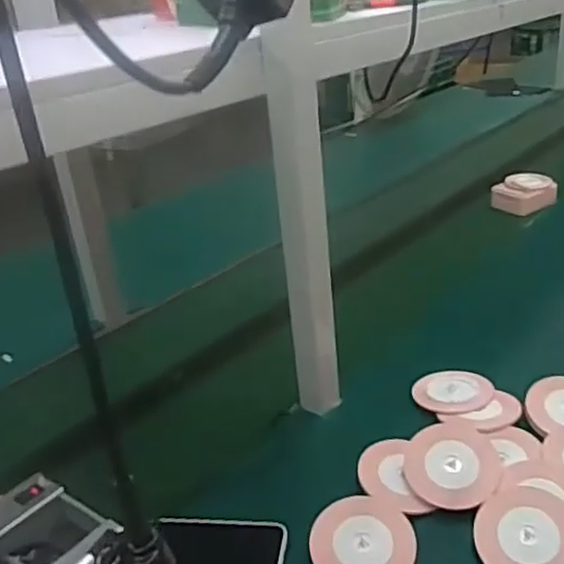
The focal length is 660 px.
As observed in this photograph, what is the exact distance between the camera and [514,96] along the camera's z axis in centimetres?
209.1

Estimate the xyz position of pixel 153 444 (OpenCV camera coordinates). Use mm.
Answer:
(-147, 188, 783)

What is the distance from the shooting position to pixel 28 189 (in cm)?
93.0

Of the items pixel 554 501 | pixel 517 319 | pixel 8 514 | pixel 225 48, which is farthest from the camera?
pixel 517 319

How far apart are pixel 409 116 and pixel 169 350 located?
1310 mm

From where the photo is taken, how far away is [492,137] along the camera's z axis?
176.7 cm

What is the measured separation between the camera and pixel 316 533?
2.089 ft

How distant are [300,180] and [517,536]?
1.353 ft

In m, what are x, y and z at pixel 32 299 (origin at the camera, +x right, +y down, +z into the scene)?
(-0.350, 0.026, 0.977)

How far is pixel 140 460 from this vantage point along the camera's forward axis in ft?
2.484

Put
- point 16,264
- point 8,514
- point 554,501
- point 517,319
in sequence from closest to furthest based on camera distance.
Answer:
1. point 8,514
2. point 554,501
3. point 16,264
4. point 517,319

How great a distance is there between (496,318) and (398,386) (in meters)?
0.337

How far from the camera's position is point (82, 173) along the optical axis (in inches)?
38.82

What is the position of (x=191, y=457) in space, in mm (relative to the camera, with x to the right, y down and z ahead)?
(-100, 199, 758)

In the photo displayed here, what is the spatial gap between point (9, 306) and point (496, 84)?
171.9 cm

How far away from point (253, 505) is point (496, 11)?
0.775 m

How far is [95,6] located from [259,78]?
1.087 meters

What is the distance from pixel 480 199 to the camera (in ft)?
4.404

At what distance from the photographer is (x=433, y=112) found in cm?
225.3

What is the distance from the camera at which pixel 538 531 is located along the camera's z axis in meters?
0.610

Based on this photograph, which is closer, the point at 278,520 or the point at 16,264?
the point at 278,520

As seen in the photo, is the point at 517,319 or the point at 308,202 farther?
the point at 517,319

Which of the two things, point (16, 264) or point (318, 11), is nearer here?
point (318, 11)
